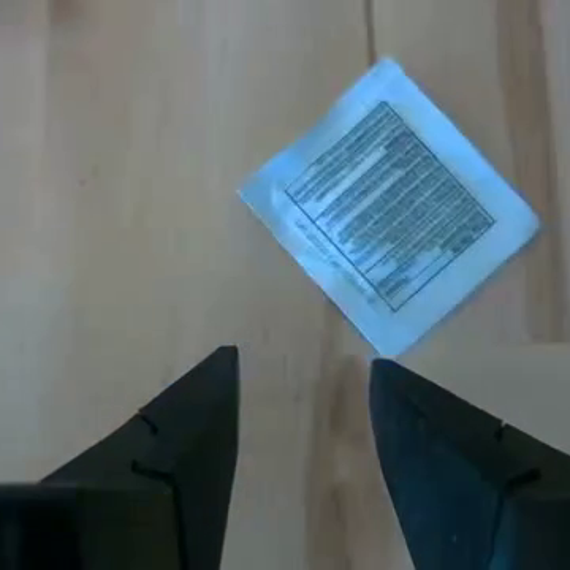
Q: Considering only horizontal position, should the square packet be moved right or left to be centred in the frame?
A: Left
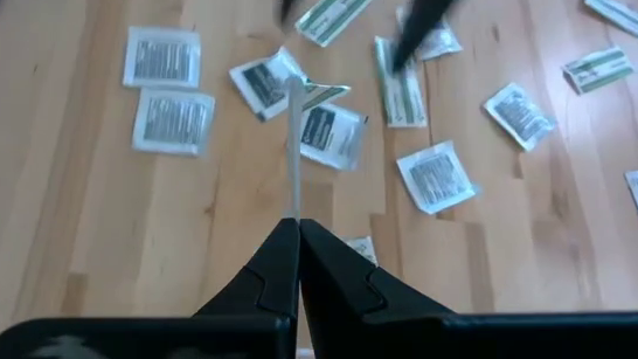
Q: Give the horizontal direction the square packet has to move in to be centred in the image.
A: Right
